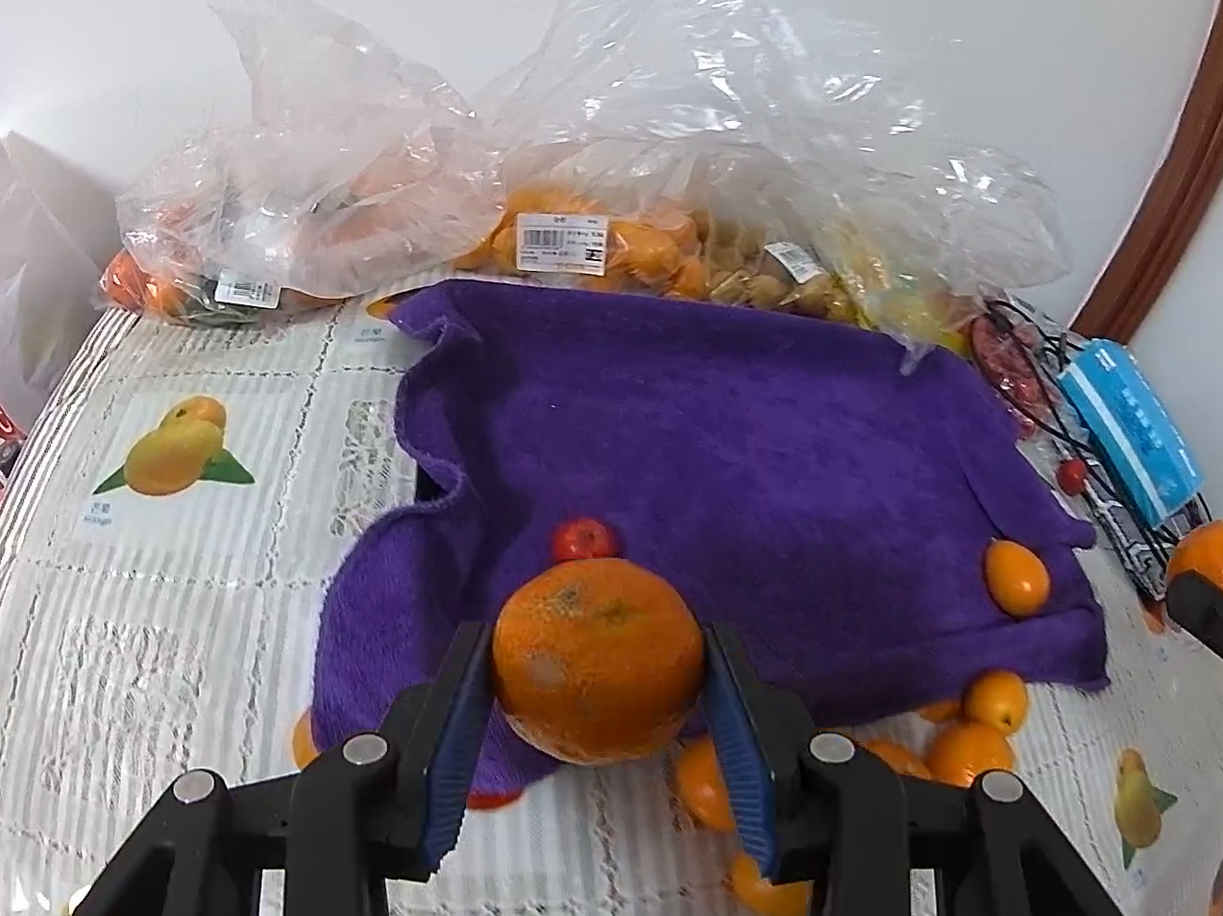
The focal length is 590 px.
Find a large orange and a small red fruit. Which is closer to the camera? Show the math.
Large orange: pixel (597, 646), depth ~ 10.2 cm
Small red fruit: pixel (581, 539), depth ~ 21.5 cm
Comparison: 10.2 < 21.5
Closer: large orange
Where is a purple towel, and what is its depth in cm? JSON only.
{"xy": [821, 499], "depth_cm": 27.7}
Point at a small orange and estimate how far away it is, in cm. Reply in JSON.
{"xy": [1014, 573], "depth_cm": 24.0}
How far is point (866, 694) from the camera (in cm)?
19.2
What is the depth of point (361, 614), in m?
0.168
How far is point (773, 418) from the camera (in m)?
0.308
